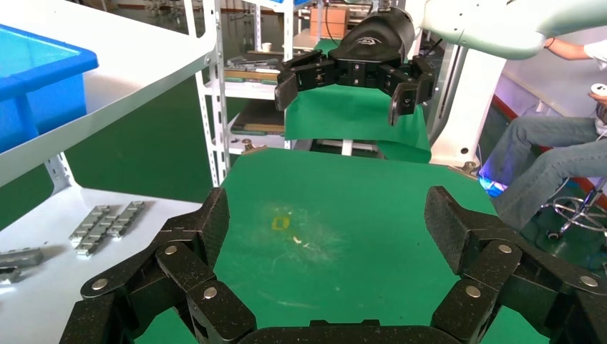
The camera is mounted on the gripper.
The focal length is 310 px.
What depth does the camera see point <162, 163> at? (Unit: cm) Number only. 211.9
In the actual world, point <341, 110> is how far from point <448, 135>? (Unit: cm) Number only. 80.7
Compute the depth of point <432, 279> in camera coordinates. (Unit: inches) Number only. 19.8
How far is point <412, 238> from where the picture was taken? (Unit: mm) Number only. 578
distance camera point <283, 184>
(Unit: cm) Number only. 69.7
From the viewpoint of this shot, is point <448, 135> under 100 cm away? No
